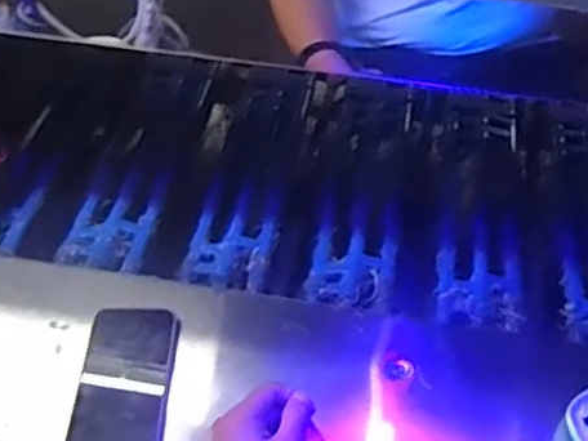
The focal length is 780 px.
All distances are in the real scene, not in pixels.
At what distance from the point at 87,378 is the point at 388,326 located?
11.77 inches

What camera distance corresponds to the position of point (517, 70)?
1.28 meters

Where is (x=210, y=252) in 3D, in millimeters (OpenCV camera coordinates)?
(-96, 36, 915)

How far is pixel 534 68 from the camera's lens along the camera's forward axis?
1.27m

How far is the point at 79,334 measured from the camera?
79.0 cm

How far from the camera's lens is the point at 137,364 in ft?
2.48

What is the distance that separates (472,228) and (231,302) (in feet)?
1.06

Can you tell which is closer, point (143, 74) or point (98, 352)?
point (98, 352)

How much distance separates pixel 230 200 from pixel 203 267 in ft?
0.38

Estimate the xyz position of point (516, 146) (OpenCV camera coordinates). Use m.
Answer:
(0.313, -0.105, 1.083)

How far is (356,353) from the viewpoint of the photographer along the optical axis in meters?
0.78

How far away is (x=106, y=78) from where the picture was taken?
3.644ft

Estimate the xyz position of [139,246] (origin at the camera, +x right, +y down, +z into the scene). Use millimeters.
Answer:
(-181, 30, 929)

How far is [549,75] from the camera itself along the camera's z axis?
1.27m

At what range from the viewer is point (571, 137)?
107.1 cm

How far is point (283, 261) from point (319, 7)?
39.4cm

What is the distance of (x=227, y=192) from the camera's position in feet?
3.25

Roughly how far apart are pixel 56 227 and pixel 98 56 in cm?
27.7

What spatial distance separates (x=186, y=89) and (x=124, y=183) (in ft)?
0.68
